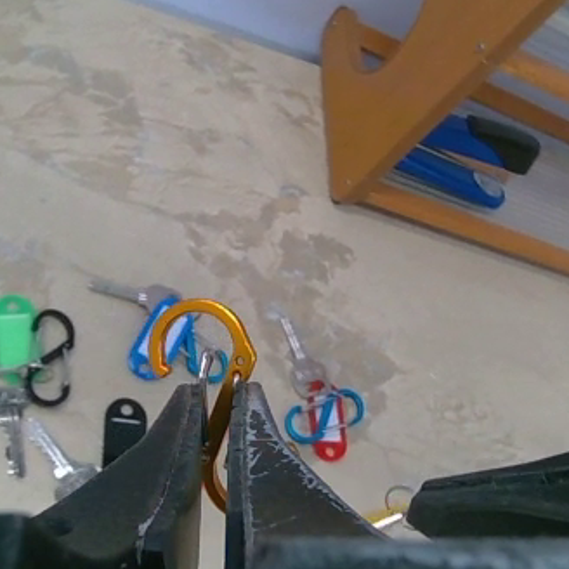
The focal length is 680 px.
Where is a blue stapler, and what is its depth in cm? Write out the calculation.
Position in the image: (464, 143)
Endpoints: (454, 195), (482, 118)
Span in pixels = sqrt((482 - 454)**2 + (195 - 118)**2) = 82 px
True span ~ 6.3 cm
Distance = focal length * true span / span in pixels = 680 * 6.3 / 82 = 52.2 cm
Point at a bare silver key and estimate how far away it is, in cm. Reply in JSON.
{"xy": [66, 472], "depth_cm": 31.6}
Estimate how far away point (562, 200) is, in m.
0.64
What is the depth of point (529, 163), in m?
0.53
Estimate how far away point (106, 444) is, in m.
0.33
